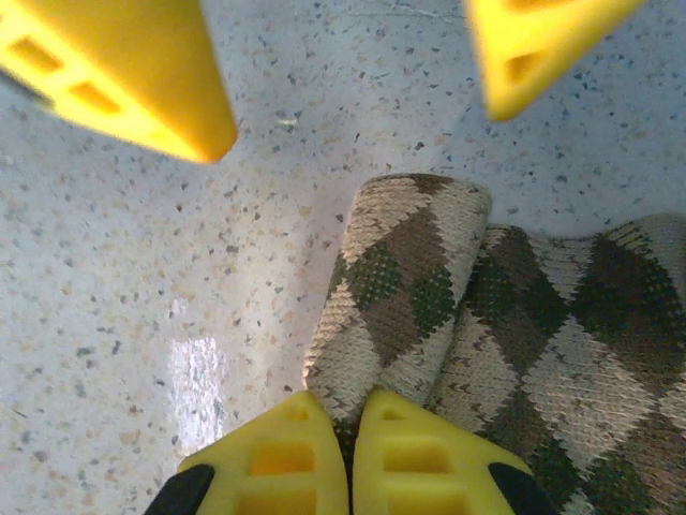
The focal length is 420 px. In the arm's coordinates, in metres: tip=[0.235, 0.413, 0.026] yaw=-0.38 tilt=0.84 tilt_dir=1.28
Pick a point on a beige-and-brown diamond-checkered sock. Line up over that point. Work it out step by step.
Beige-and-brown diamond-checkered sock: pixel (553, 356)
Going straight down, the gripper lands at: (358, 419)
Error right in the image ≈ 0.049 m
Error up in the image ≈ 0.013 m
Image right, in the arm's axes = (cos(yaw), sin(yaw)) = (cos(-0.38), sin(-0.38)) = (0.929, -0.371)
Image up, in the arm's axes = (-sin(yaw), cos(yaw)) = (0.371, 0.929)
Move = error right * image right + error up * image up = 0.049 * (0.929, -0.371) + 0.013 * (0.371, 0.929) = (0.050, -0.006) m
Goal = tip + move = (0.235, 0.413) + (0.050, -0.006) = (0.285, 0.407) m
Length of the move = sqrt(0.050^2 + (-0.006)^2) = 0.050 m
Lined up before the move (within 0.02 m)? 0.050 >= 0.02, so no
